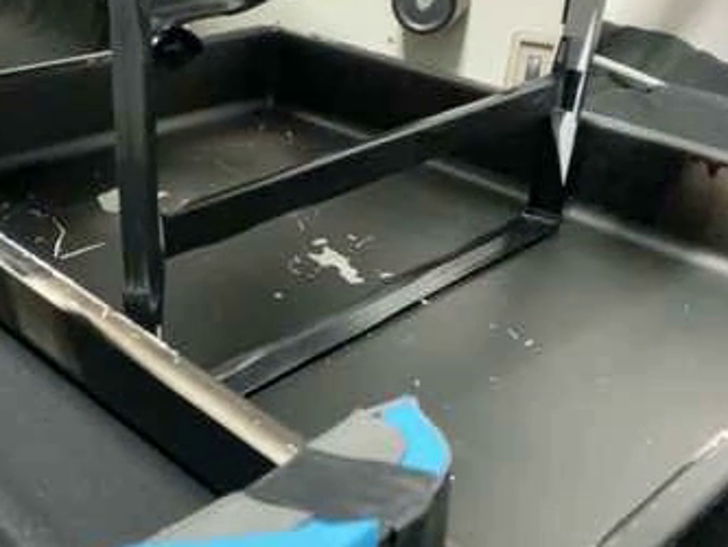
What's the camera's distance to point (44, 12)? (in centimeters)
71.5 centimeters
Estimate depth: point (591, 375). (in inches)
13.9 inches
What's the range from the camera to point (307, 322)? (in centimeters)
36.9 centimeters
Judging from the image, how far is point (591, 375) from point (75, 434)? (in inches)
7.1 inches
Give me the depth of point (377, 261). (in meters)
0.417 meters
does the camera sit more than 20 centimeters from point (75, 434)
Yes
